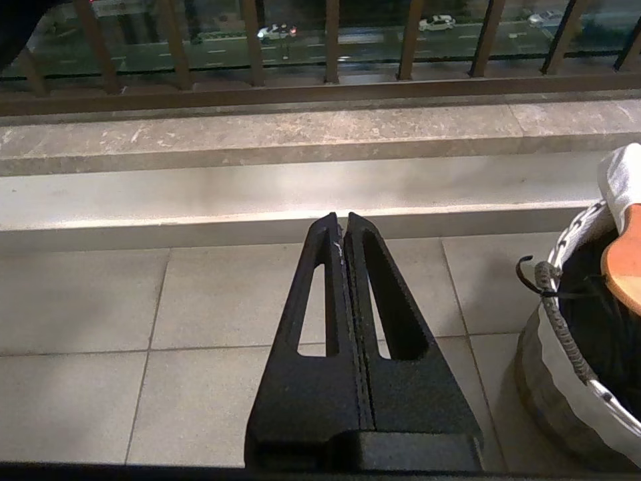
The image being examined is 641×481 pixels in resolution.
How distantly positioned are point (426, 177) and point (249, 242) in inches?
15.11

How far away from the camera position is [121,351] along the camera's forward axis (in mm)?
783

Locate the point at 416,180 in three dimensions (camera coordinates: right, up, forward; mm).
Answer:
(183, 115, 843)

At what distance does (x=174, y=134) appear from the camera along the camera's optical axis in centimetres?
74.4

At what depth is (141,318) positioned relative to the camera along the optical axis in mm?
824

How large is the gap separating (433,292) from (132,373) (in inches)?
22.73

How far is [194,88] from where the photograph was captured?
74.5 centimetres

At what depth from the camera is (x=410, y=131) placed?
0.749 m

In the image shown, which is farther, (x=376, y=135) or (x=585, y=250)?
(x=376, y=135)

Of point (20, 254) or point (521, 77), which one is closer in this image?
point (521, 77)

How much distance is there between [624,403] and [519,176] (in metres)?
0.479

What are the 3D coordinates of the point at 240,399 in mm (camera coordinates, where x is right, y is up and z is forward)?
(-136, -266, 727)

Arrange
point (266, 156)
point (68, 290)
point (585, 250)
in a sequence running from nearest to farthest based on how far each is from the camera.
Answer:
point (585, 250) → point (266, 156) → point (68, 290)

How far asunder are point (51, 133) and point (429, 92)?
0.662 m

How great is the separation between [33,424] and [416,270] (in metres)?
0.742

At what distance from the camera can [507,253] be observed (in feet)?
3.019

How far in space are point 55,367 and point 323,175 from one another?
23.70 inches

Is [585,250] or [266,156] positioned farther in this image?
[266,156]

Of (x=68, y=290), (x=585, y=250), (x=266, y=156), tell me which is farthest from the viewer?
(x=68, y=290)

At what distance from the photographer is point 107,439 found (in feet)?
2.246

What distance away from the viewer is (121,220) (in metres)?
0.866

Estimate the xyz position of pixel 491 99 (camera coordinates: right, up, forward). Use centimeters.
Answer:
(30.2, 24.9, 78.5)

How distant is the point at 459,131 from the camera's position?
0.749 metres
